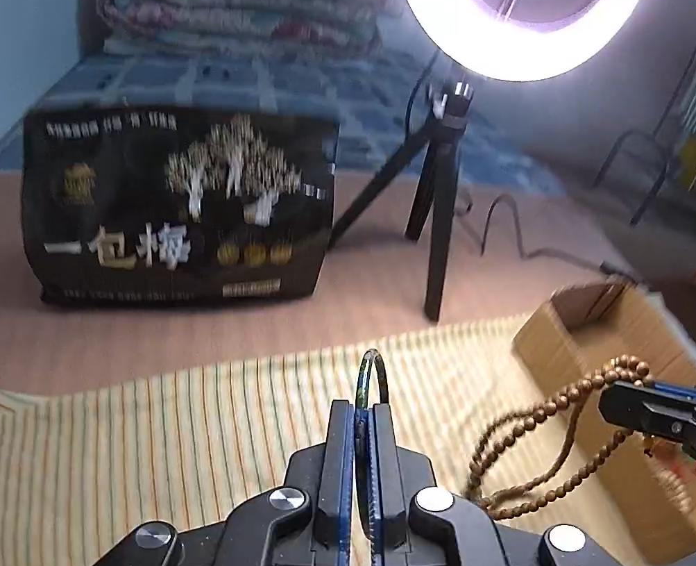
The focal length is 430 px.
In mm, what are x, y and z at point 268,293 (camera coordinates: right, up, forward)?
(-64, -8, 342)

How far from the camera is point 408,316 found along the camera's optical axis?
0.382 m

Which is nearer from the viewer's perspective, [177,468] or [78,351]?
[177,468]

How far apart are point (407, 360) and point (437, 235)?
10.9 centimetres

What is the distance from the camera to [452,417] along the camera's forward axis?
0.305 m

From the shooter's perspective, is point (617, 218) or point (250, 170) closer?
point (250, 170)

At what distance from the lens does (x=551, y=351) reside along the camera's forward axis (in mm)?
323

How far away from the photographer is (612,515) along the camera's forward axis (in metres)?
0.259

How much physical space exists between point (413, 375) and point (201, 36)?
3.059 feet

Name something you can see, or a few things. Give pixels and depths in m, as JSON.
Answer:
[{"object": "striped cloth", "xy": [44, 466], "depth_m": 0.197}, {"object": "black printed bag", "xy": [175, 209], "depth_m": 0.283}, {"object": "small tripod", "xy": [436, 202], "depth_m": 0.347}]

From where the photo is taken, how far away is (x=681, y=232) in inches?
73.80

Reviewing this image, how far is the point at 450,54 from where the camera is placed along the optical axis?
25.5cm

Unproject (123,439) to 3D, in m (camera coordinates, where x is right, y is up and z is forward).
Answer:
(-0.143, -0.096, 0.231)

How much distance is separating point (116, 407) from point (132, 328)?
7.2 centimetres

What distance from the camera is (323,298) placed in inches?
14.66

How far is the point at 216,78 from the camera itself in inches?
30.26

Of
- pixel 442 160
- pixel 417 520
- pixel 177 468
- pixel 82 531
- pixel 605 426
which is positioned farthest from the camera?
pixel 442 160

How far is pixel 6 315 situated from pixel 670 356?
630mm
